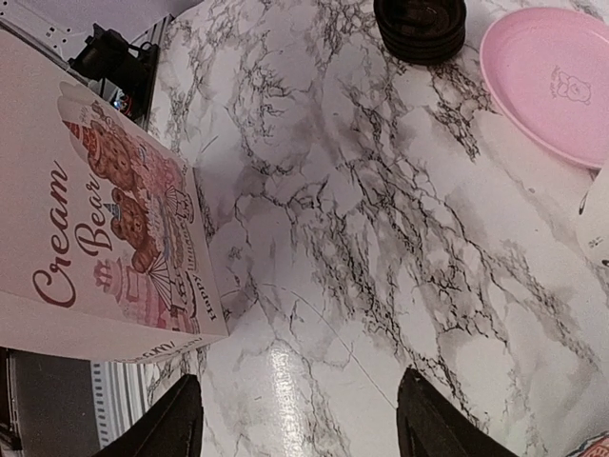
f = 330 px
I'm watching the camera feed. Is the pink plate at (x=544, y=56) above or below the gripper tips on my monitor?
above
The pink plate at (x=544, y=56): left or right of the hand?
right
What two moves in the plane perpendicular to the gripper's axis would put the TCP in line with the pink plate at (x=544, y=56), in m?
right by 0.249 m / up by 0.138 m
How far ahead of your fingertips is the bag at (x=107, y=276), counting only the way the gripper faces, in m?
about 0.088 m
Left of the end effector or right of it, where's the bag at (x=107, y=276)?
left
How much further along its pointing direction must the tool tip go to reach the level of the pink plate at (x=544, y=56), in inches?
about 8.7 in
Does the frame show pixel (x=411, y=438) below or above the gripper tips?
below
